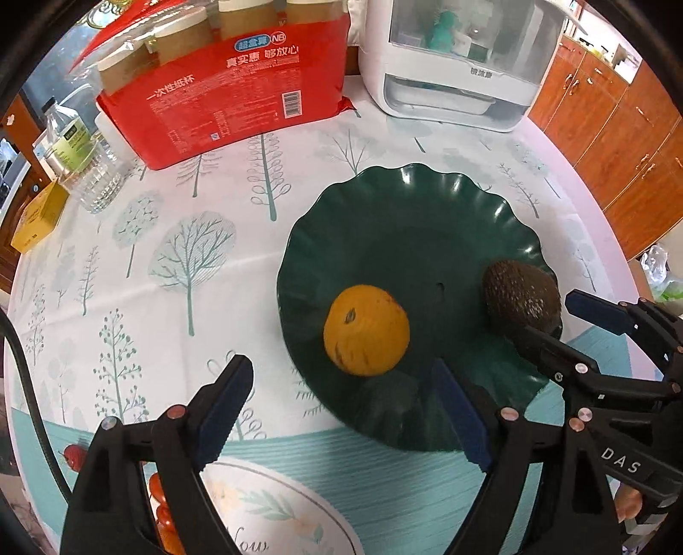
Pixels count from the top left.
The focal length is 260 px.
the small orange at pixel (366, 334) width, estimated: 5.0 centimetres.
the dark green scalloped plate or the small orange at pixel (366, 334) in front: The small orange.
